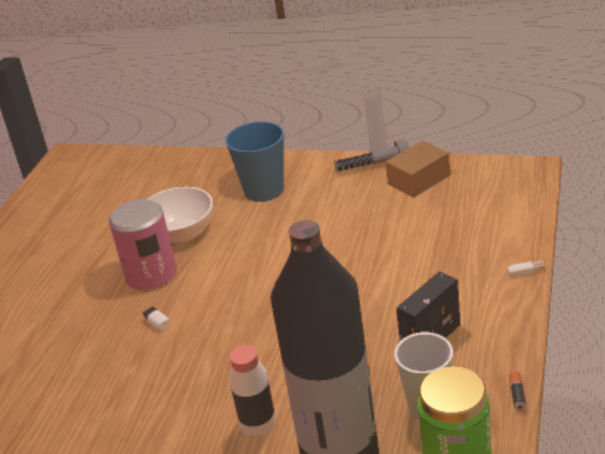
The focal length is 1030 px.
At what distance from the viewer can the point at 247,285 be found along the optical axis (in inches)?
56.22

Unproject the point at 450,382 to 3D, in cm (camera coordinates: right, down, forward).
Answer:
(15.2, 16.0, 105.9)

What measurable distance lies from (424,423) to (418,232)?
462 mm

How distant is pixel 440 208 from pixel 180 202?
0.40 meters

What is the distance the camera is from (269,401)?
1.19m

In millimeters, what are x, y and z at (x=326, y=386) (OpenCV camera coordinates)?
(25, 160, 1042)

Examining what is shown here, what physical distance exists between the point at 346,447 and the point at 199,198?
1.900ft

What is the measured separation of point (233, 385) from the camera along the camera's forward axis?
1164 mm

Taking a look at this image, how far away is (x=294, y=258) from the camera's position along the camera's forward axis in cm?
99.0

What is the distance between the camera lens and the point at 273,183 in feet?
5.16

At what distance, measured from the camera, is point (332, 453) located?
109.8cm

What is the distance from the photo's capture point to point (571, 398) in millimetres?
2336

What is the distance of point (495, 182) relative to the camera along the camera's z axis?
5.087 feet

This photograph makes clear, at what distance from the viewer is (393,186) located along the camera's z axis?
1.57 m

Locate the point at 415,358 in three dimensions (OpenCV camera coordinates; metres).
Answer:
(0.131, 0.152, 1.191)

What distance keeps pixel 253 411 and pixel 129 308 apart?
318mm
